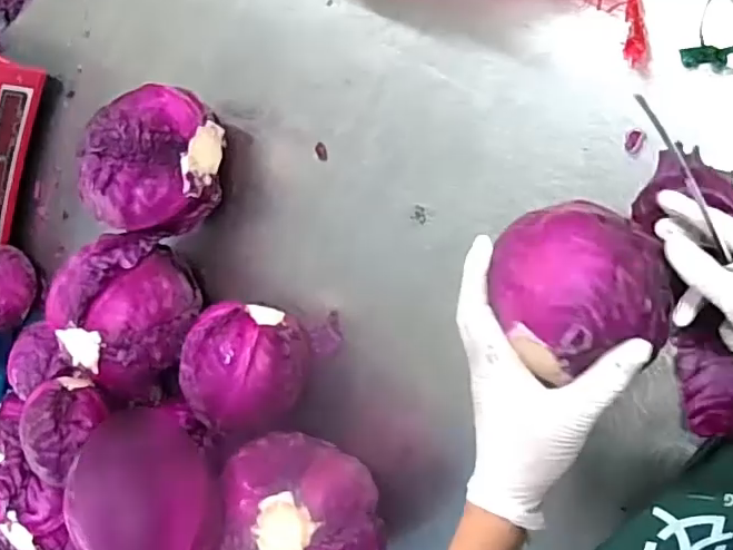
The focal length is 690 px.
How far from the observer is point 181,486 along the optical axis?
0.423 metres

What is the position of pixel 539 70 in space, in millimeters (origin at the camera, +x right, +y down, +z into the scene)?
(117, -147, 458)

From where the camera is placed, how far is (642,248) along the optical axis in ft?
1.200

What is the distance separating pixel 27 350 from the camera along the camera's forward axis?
0.656 metres

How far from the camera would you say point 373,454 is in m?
0.562

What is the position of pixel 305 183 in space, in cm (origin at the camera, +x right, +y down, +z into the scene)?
(-5.1, -7.5, 56.1)

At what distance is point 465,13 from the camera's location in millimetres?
477

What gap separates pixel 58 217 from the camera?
29.16 inches

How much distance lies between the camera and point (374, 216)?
533mm

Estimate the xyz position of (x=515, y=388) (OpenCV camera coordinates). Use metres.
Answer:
(0.081, 0.062, 0.365)

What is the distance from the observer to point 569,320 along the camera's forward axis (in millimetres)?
349

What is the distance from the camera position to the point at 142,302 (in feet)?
1.759
